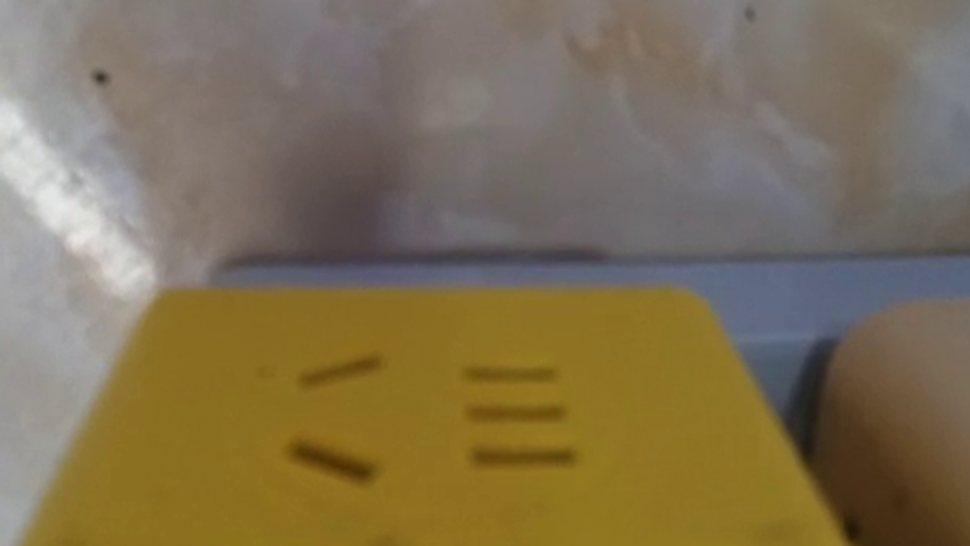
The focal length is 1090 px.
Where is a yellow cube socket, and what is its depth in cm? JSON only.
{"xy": [316, 480], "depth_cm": 7.4}
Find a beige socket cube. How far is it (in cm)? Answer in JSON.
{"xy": [960, 406], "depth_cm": 9.0}
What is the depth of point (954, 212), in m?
0.14
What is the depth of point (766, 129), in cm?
13.6
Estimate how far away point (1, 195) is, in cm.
13.2
